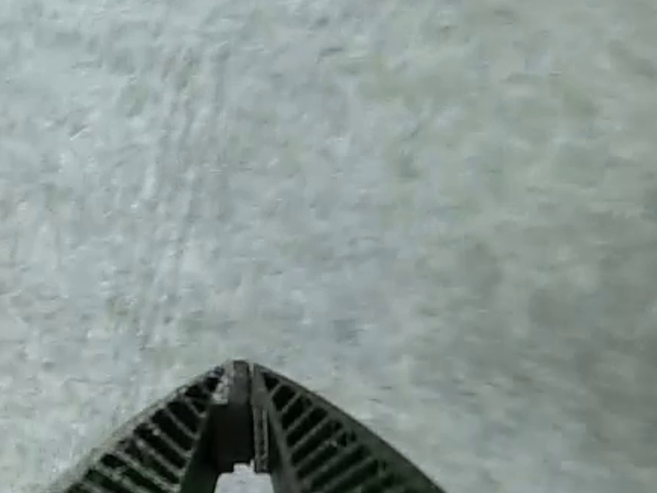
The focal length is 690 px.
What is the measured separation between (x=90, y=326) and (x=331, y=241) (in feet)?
0.326

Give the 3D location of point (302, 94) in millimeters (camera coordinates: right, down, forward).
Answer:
(-10, -60, 275)

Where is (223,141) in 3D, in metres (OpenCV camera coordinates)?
(-0.042, -0.042, 0.273)

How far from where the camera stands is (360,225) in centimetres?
26.5

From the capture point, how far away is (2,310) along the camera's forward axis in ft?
0.868

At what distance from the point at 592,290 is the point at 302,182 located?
113 millimetres

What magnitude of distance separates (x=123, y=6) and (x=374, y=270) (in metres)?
0.150

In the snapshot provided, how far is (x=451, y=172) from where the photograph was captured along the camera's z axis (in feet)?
0.876

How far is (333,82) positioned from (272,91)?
0.080ft

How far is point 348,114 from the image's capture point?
27.3cm

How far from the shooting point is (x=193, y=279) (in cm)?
26.4

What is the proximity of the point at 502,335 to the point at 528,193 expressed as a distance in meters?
0.054

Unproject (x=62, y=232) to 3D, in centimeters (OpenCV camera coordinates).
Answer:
(-10.6, -0.6, 27.0)

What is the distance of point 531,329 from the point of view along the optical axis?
0.837ft

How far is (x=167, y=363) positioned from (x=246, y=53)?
5.00 inches

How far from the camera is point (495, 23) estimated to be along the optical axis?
0.276m

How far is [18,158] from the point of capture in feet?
0.904

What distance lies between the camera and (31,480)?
0.252 meters
